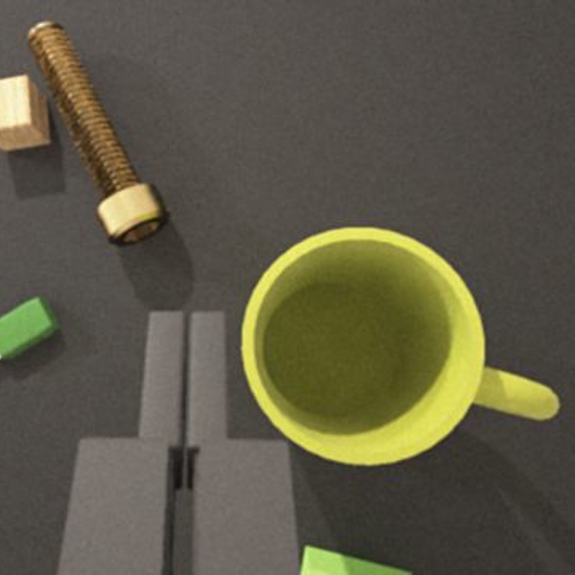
Would you say the plug is less than 11 cm from the gripper's fingertips? (Y/N)
=> N
how far do the fingers have to go forward to get to the mug
=> Around 6.3 cm
Gripper needs to go left or right to reach the mug?
=> Right
Is the cube seen at (13,114) on the left or right of the gripper as seen in the photo?
=> Left
